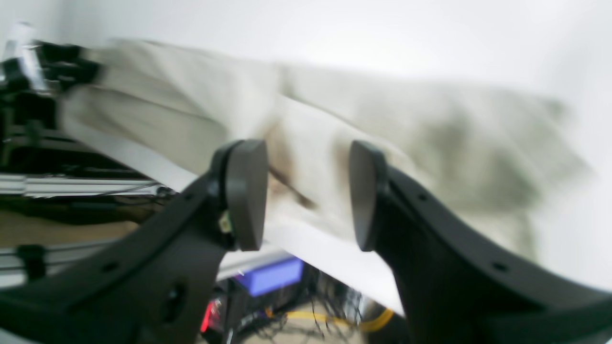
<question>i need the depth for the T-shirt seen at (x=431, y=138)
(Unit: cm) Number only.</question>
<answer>19.1</answer>
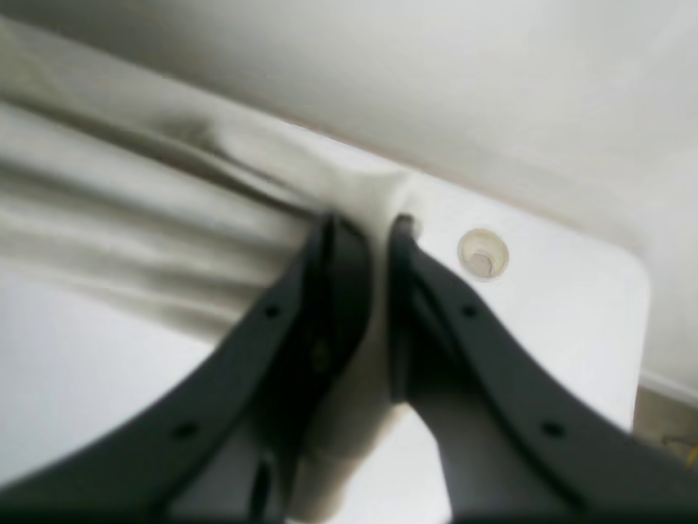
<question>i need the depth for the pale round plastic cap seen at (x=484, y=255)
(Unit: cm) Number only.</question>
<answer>57.0</answer>
